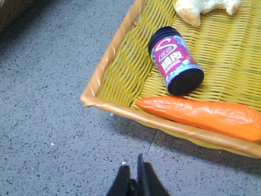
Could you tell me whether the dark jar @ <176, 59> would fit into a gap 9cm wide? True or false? true
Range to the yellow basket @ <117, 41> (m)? Maybe 0.317m.
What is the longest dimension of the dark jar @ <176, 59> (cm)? Roughly 8.8cm.
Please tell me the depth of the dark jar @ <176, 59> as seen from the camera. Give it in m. 0.310m from the camera.
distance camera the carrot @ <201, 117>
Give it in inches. 11.2in from the camera.
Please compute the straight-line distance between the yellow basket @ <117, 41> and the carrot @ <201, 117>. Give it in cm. approx 13.4cm
